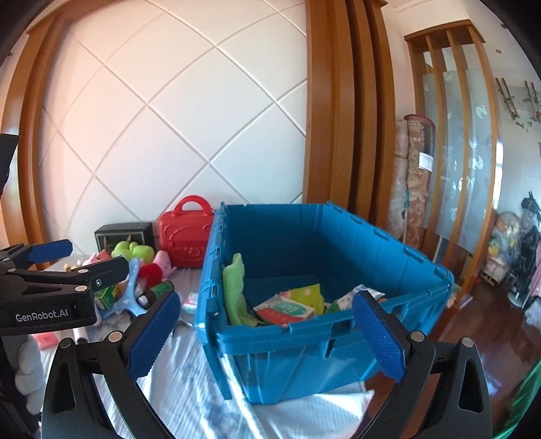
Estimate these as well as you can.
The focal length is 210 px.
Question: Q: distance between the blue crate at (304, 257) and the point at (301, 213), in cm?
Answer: 17.0 cm

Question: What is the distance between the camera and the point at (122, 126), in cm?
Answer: 69.0 cm

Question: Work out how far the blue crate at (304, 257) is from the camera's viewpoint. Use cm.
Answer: 78.9 cm

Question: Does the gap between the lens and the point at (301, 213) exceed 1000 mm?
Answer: no

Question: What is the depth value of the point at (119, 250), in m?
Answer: 0.678 m

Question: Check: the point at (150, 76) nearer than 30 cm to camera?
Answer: no

